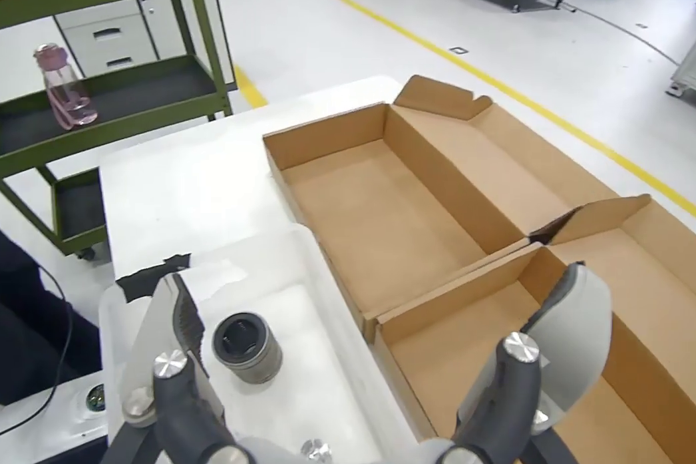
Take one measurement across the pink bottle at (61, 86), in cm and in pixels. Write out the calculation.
Actual size ≈ 9.7 cm
Edge pixels: (46, 94), (79, 78)
Size in pixels = √((79 − 46)² + (94 − 78)²) = 37 px
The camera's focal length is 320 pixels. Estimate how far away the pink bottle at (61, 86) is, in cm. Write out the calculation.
Depth = focal length × actual size / size in pixels = 320 × 9.7 / 37 = 83.9 cm
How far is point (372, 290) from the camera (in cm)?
38.4
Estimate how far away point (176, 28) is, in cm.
156.5
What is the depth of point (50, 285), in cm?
104.7
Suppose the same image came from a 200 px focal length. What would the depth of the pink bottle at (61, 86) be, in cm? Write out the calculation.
Depth = focal length × actual size / size in pixels = 200 × 9.7 / 37 = 52.4 cm
